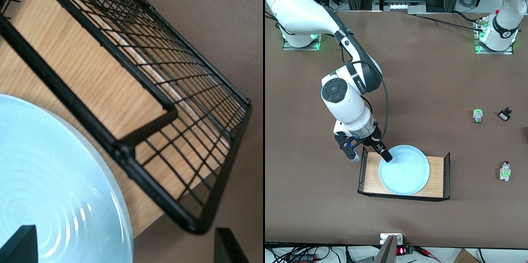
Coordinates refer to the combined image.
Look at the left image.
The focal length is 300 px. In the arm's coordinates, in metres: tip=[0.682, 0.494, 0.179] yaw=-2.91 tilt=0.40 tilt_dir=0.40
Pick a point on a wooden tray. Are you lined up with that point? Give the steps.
Wooden tray: at (84, 83)
Where the gripper would land: (145, 215)
Error right in the picture ≈ -0.036 m
Error up in the picture ≈ 0.080 m
Picture right, in the arm's axes = (cos(yaw), sin(yaw)) = (cos(-2.91), sin(-2.91)) = (-0.973, -0.230)
Picture up, in the arm's axes = (-sin(yaw), cos(yaw)) = (0.230, -0.973)
Move = error right × picture right + error up × picture up = -0.036 × (-0.973, -0.230) + 0.080 × (0.230, -0.973) = (0.053, -0.070) m
New position = tip + move = (0.682, 0.494) + (0.053, -0.070) = (0.735, 0.424) m
Length of the move = √(0.053² + (-0.070)²) = 0.088 m
Lined up (within 0.02 m)? 0.088 ≥ 0.02, so no
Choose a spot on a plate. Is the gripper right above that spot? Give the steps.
Plate: at (14, 193)
Where the gripper would land: (145, 215)
Error right in the picture ≈ -0.097 m
Error up in the picture ≈ 0.002 m
Picture right, in the arm's axes = (cos(yaw), sin(yaw)) = (cos(-2.91), sin(-2.91)) = (-0.973, -0.230)
Picture up, in the arm's axes = (-sin(yaw), cos(yaw)) = (0.230, -0.973)
Move = error right × picture right + error up × picture up = -0.097 × (-0.973, -0.230) + 0.002 × (0.230, -0.973) = (0.095, 0.020) m
New position = tip + move = (0.682, 0.494) + (0.095, 0.020) = (0.777, 0.514) m
Length of the move = √(0.095² + 0.020²) = 0.097 m
Lined up (within 0.02 m)? 0.097 ≥ 0.02, so no
